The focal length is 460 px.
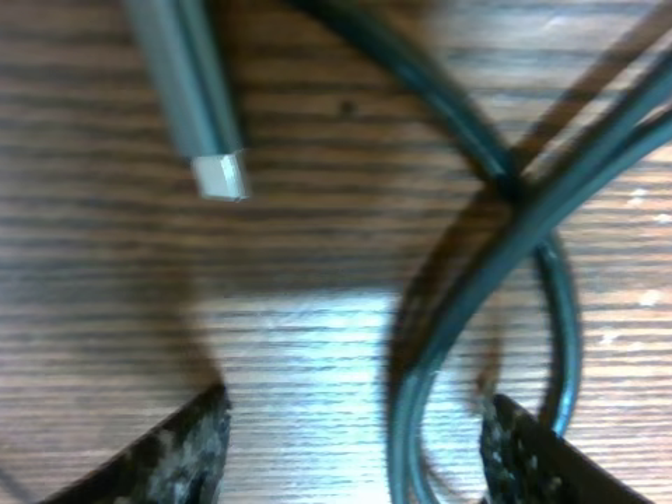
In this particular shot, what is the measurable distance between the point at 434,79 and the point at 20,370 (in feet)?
0.307

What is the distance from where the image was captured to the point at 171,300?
83 mm

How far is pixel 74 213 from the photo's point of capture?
7.4cm

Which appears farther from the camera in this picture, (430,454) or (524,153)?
(430,454)

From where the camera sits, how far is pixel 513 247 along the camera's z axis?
0.075 metres

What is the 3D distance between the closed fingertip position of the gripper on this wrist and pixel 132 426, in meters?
0.048

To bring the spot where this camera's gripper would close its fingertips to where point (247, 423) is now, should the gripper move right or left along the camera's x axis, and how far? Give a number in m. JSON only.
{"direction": "left", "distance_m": 0.023}

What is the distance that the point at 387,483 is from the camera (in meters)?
0.111

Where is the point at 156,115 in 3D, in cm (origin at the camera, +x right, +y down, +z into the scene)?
(-2.6, -2.0, 6.6)

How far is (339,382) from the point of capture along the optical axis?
9.3 centimetres

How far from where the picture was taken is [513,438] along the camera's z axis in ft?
0.245

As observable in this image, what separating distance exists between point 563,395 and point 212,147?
8.5cm

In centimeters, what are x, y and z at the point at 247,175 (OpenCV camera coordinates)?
(-1.4, -1.2, 7.1)

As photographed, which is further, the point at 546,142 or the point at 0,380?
the point at 0,380

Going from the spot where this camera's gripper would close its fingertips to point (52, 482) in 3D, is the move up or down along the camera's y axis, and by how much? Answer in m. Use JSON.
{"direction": "down", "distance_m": 0.020}

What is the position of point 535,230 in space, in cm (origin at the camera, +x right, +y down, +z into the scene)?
(3.3, -0.4, 7.4)

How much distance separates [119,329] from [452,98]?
0.071m

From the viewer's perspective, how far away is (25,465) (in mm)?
107

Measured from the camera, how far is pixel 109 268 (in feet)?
0.260

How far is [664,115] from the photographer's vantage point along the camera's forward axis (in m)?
0.065

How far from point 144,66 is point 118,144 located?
1.3 cm

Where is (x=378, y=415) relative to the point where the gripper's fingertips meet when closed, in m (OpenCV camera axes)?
(0.005, 0.001, 0.003)
